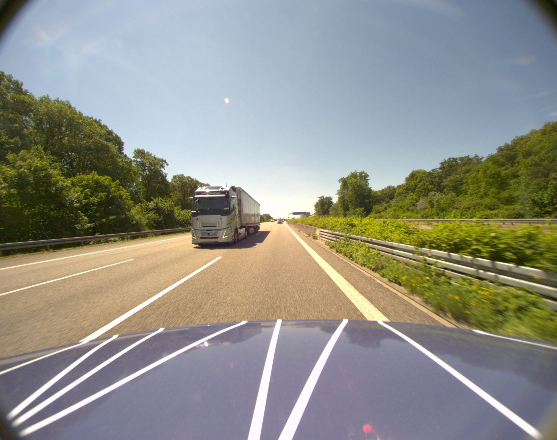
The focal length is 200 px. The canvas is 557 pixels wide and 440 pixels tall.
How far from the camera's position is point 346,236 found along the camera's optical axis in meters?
9.43

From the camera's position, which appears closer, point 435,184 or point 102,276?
point 102,276

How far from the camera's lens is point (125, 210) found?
24.5 metres

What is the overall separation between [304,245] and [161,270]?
7.84 meters

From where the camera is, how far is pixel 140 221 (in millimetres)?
22599

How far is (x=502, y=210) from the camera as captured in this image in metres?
22.9

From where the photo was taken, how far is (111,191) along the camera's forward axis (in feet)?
68.9

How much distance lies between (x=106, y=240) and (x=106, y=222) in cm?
531

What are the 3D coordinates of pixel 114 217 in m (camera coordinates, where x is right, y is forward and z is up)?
(-16.87, 19.97, 0.52)

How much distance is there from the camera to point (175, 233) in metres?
25.8

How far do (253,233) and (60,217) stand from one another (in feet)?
54.1

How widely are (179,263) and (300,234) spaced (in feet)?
45.9

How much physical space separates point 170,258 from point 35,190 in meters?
14.3

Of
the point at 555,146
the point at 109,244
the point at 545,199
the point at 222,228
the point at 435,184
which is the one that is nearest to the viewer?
the point at 222,228

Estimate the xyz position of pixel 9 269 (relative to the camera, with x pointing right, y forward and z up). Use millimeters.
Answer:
(-10441, 7572, -1850)

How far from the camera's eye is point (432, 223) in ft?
93.9

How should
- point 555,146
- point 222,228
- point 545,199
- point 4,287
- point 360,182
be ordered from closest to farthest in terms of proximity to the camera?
1. point 4,287
2. point 222,228
3. point 545,199
4. point 555,146
5. point 360,182

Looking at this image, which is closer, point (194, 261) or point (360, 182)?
point (194, 261)

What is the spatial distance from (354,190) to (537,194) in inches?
1781

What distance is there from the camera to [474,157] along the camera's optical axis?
62491 millimetres

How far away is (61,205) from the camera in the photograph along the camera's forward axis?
615 inches

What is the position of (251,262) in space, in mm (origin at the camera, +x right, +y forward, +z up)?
(-1103, 7812, -1607)
